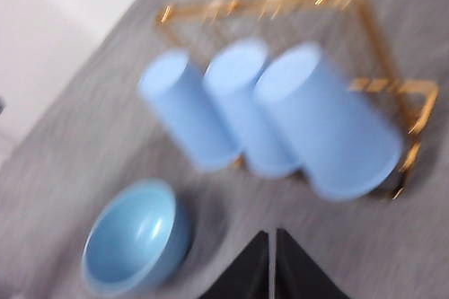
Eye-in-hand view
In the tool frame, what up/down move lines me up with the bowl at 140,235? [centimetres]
Shift 19.5 centimeters down.
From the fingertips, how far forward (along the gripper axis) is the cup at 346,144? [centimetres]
It's 15.9 centimeters.
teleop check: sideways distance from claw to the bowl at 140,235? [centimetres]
15.1 centimeters to the left.
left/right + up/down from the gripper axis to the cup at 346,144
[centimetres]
Go 5.2 centimeters to the right and 2.8 centimeters down.
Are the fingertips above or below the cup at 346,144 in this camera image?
In the camera image, the fingertips are below the cup at 346,144.
